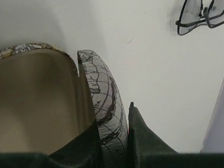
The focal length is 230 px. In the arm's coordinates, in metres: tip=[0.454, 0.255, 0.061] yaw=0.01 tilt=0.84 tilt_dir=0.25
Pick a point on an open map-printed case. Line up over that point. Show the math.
Open map-printed case: at (22, 96)
Going straight down, the gripper lands at: (81, 82)
Error right in the picture ≈ -0.044 m
Error up in the picture ≈ 0.024 m (measured parallel to the ground, though from here the point appears below the landing spot)
Picture right, in the arm's axes = (cos(yaw), sin(yaw)) = (cos(0.01), sin(0.01)) = (1.000, 0.010)
Picture up, in the arm's axes = (-sin(yaw), cos(yaw)) = (-0.010, 1.000)
Move = error right × picture right + error up × picture up = -0.044 × (1.000, 0.010) + 0.024 × (-0.010, 1.000) = (-0.044, 0.024) m
Target = tip + move = (0.454, 0.255) + (-0.044, 0.024) = (0.410, 0.279) m
Length of the move = √((-0.044)² + 0.024²) = 0.050 m
Lined up to begin with (within 0.02 m)? 0.050 ≥ 0.02, so no
